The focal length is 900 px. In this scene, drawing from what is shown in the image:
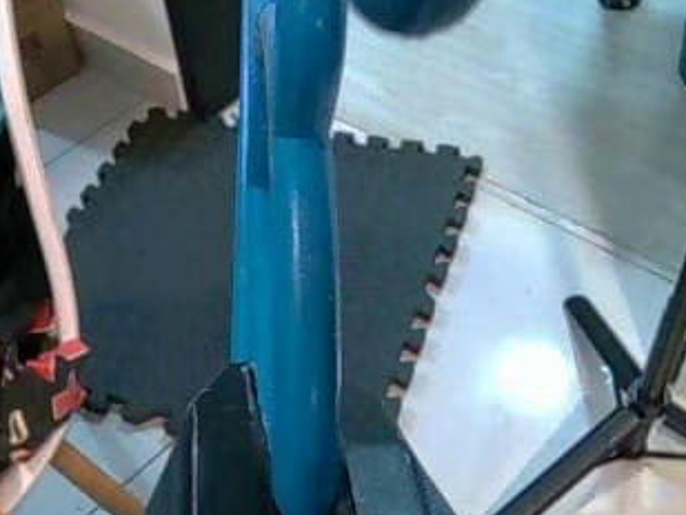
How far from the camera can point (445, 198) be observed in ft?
4.11

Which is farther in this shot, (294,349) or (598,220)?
(598,220)

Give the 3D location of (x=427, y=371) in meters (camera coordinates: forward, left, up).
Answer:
(1.081, -0.095, -0.135)

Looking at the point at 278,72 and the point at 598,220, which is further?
the point at 598,220

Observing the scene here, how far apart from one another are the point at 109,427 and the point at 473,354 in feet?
1.47

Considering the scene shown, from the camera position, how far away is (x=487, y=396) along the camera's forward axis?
41.52 inches

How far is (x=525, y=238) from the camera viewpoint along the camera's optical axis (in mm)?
1212

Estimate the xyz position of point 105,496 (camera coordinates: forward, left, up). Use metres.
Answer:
(0.739, 0.201, -0.202)

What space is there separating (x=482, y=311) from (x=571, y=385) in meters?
0.14

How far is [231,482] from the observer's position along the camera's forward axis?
0.251ft

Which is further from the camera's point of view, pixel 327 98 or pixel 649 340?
pixel 649 340

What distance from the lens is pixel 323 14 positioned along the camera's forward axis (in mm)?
82

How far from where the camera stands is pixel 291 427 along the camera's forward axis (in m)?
0.08

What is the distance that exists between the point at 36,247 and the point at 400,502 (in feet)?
1.68

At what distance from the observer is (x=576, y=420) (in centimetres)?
103.1

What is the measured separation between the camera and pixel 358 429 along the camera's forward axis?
3.40 inches

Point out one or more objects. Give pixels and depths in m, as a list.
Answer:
- blue bar (298, 194): 0.085 m

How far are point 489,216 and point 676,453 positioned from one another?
380 mm
